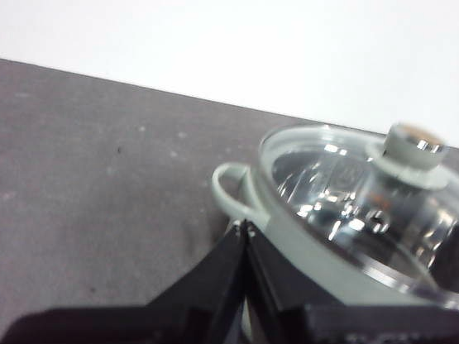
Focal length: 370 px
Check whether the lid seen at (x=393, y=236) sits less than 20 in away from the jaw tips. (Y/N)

Y

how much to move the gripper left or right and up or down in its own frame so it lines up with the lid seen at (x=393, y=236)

6.0 in to the right and 5.5 in down

